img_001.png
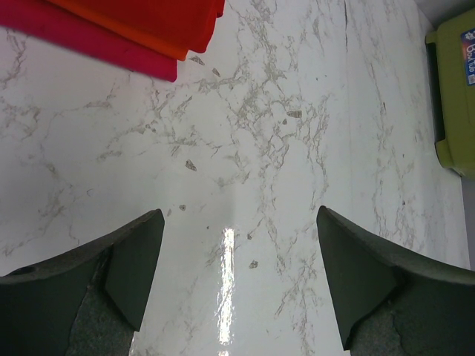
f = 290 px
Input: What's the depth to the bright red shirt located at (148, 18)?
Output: Approx. 16.9 cm.
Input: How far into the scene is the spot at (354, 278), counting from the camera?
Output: Approx. 10.1 cm.
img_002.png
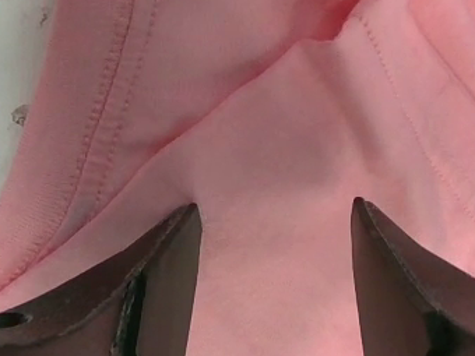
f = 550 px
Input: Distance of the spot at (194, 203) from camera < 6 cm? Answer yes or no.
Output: No.
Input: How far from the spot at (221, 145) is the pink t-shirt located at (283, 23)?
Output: Approx. 3.6 cm.
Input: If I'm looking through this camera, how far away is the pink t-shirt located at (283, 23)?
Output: Approx. 14.0 cm.
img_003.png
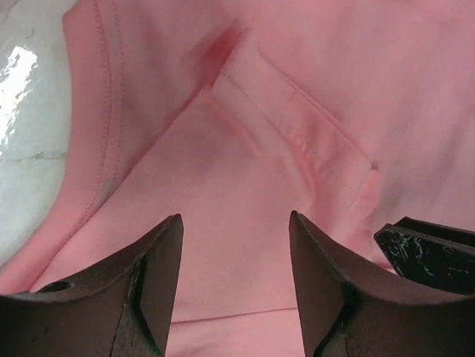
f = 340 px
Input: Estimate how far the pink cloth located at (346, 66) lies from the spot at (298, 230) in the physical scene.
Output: Approx. 10.9 cm.
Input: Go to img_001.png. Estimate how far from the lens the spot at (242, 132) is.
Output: Approx. 26.7 cm.
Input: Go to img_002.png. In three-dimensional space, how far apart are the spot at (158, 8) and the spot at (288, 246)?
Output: Approx. 7.8 cm.
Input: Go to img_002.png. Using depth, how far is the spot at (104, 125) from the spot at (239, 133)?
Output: Approx. 3.4 cm.
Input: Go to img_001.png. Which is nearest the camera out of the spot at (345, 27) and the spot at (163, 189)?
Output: The spot at (163, 189).
